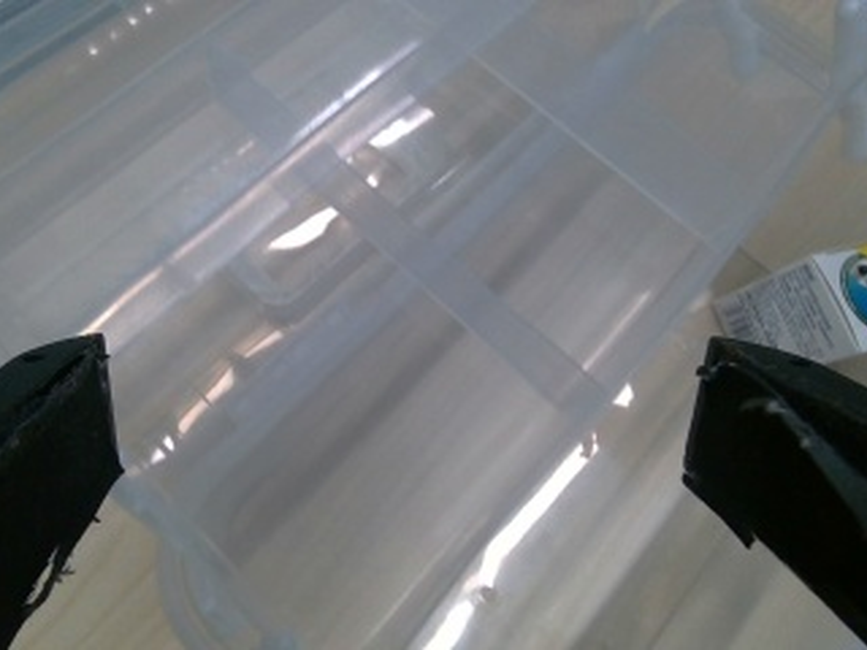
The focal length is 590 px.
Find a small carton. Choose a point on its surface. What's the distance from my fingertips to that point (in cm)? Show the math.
Where the fingertips would meet: at (397, 364), depth ≈ 11.4 cm
Small carton: at (830, 310), depth ≈ 24.7 cm
Forward = object depth - fingertip depth = 24.7 - 11.4 = 13.3 cm
Right of the fingertips ≈ 19.5 cm
Down from the fingertips ≈ -1.4 cm
Total distance = √(forward² + right² + down²) = √(13.3² + 19.5² + (-1.4)²) = 23.6 cm
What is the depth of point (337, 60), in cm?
34.3
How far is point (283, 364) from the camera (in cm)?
28.5
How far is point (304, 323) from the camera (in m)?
0.29
